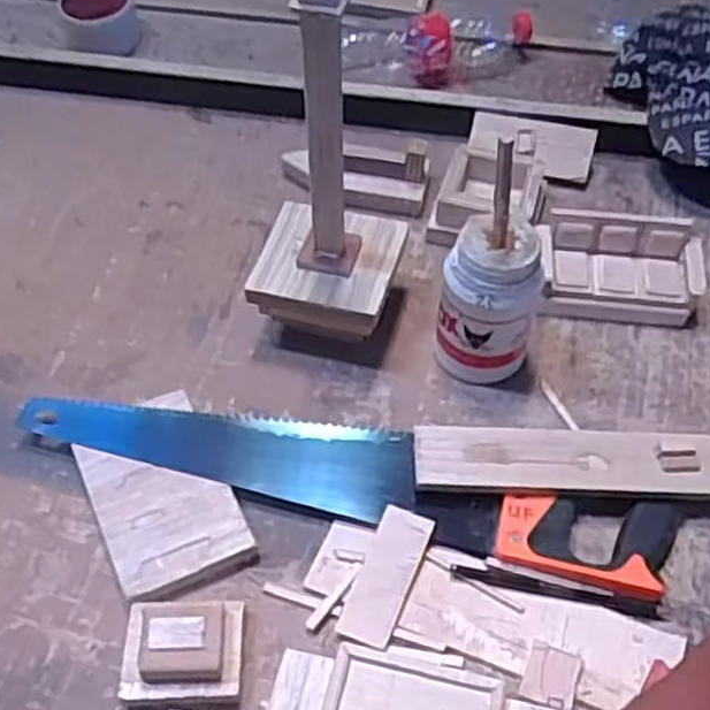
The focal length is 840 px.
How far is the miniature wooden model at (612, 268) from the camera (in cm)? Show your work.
Endpoints: (542, 260), (705, 274)
Real size ≈ 14.9 cm
Apparent size = √((705 - 542)² + (274 - 260)²) = 164 px
Distance = focal length × real size / apparent size = 840 × 14.9 / 164 = 76.3 cm
